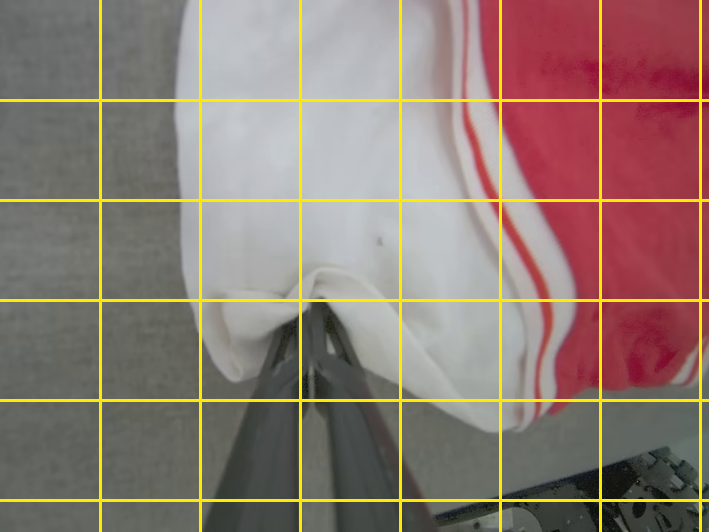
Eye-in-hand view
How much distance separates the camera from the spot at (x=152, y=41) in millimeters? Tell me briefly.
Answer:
Approximately 88 millimeters.
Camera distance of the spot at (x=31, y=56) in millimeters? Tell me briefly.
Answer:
Its depth is about 80 millimeters.
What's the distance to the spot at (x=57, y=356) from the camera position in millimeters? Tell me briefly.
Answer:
89 millimeters from the camera.
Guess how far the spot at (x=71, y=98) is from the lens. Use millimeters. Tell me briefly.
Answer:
83 millimeters.
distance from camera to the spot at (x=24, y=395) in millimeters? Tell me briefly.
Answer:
About 87 millimeters from the camera.
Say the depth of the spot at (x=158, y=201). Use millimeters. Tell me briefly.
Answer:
Close to 92 millimeters.
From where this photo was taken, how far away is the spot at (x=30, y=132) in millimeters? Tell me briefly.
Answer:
The depth is 81 millimeters.
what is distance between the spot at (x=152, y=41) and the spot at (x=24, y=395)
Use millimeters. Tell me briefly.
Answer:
Somewhere around 102 millimeters.
